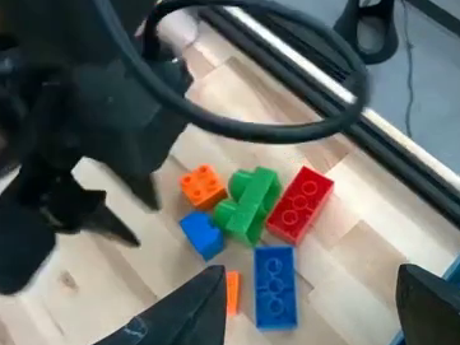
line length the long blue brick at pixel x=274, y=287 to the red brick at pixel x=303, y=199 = 0.078 m
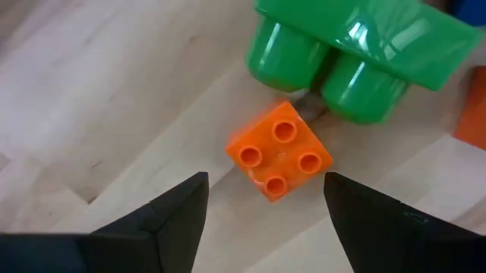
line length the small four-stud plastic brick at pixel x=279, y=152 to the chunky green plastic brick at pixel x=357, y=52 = 0.044 m
